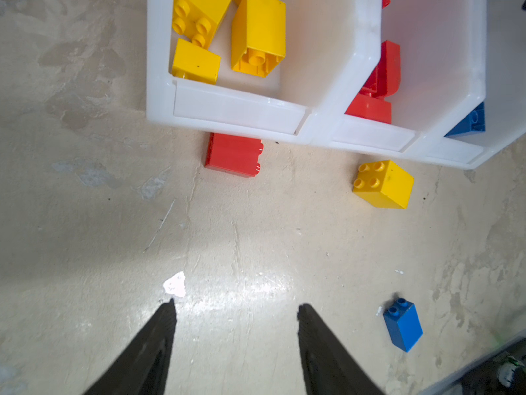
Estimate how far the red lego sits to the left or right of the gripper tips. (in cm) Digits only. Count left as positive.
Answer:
0.5
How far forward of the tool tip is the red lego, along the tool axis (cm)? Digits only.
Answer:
9.7
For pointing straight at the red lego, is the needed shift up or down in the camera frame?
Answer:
up
